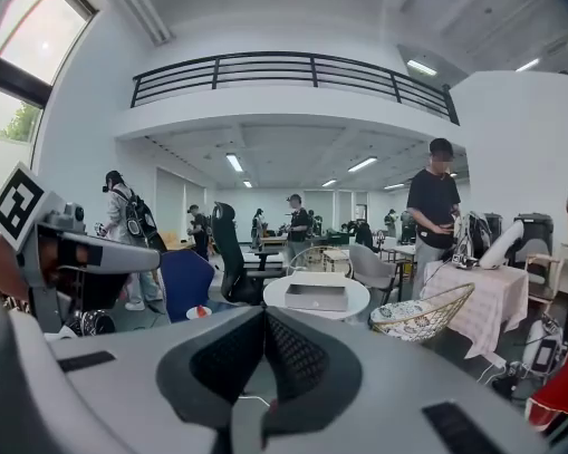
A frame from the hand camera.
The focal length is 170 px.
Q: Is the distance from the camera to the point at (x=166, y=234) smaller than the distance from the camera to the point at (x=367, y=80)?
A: nope
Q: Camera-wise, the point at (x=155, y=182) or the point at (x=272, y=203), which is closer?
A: the point at (x=155, y=182)
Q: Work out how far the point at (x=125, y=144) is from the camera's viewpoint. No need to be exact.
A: 199 centimeters
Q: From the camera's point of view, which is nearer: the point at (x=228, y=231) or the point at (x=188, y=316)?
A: the point at (x=188, y=316)
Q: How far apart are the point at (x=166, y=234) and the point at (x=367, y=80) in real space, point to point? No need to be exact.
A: 499 centimeters
